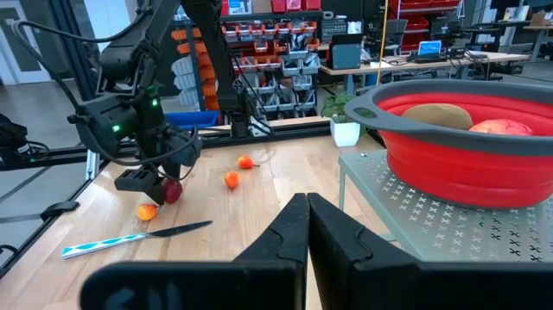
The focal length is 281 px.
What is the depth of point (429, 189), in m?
0.249
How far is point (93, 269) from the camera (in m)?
0.410
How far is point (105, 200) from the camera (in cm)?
58.3
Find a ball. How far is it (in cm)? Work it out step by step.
Pixel: (172, 191)
Edge pixels: (171, 180), (175, 201)
Size in the image = sqrt((175 - 171)^2 + (201 - 180)^2) = 21 px
Real size ≈ 4.3 cm
Distance = focal length * real size / size in the image = 281 * 4.3 / 21 = 57.5 cm
